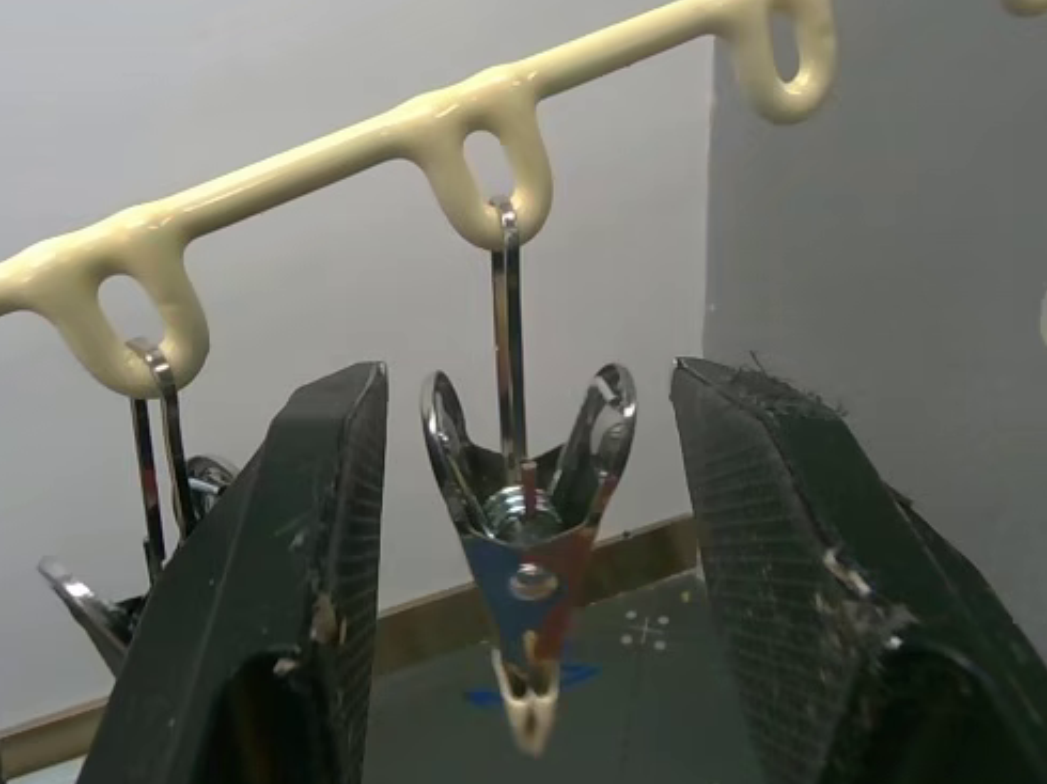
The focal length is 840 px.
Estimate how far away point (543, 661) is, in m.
0.135
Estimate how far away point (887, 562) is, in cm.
6.3
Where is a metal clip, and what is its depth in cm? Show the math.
Position in the image: (524, 513)
Opposite edges: (428, 451), (607, 502)
Apparent size = sqrt((607 - 428)^2 + (502 - 451)^2) = 186 px
Physical size ≈ 2.8 cm
Depth = focal length * physical size / apparent size = 840 * 2.8 / 186 = 12.6 cm
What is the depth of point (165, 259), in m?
0.107
